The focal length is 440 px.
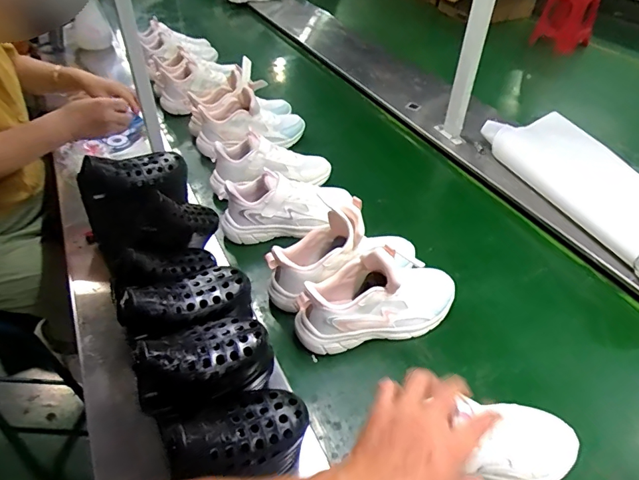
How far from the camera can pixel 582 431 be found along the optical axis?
0.562 m

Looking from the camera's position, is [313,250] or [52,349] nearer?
[313,250]

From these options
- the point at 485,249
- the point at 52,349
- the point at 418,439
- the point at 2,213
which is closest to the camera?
the point at 418,439

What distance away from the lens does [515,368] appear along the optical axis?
624 mm

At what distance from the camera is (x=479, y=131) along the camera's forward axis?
104.6 centimetres

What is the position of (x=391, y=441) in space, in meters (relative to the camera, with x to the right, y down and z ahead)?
(0.056, 0.156, 0.341)

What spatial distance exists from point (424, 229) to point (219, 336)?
0.533 metres

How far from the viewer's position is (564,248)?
82.5 cm

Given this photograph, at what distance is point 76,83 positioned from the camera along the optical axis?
1.101 m

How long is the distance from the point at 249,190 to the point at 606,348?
61.9 centimetres

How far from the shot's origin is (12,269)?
0.921 m

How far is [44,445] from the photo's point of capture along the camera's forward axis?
4.396ft

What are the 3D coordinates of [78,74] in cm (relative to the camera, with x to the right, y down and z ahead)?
(-61.7, -42.3, 113.2)

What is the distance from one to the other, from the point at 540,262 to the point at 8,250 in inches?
43.19

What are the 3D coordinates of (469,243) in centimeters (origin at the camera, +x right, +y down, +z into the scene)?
(28.6, 0.7, 84.0)

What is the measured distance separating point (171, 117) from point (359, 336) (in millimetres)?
817

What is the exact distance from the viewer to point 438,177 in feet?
3.355

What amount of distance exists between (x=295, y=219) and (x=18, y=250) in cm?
63.8

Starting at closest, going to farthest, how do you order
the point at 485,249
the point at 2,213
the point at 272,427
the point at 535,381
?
the point at 272,427 → the point at 535,381 → the point at 485,249 → the point at 2,213

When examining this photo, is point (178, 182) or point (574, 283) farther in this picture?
point (574, 283)

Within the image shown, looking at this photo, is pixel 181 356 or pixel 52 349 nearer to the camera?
pixel 181 356

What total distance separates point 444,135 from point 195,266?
69.8 centimetres

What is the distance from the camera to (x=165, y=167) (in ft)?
2.231
